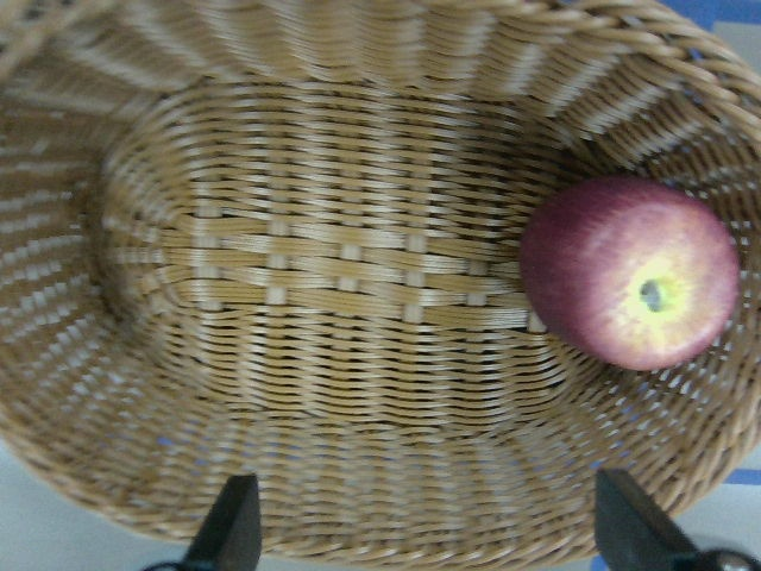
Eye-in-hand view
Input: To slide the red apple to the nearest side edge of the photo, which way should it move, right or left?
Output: right
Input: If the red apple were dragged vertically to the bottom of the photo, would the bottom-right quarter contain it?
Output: yes
